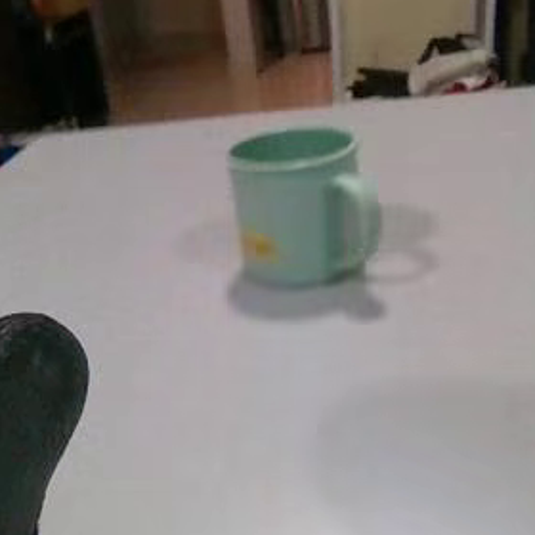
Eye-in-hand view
- Planning a pinch grasp: is the mug seen at (299, 205) narrower than the 0.2 metres finger gap?
A: Yes
B: No
- A: Yes
- Tell me how far into the scene the mug seen at (299, 205) sits, measured from the camera.
A: 0.961 metres
B: 0.280 metres
C: 0.423 metres
D: 0.637 metres
- C: 0.423 metres
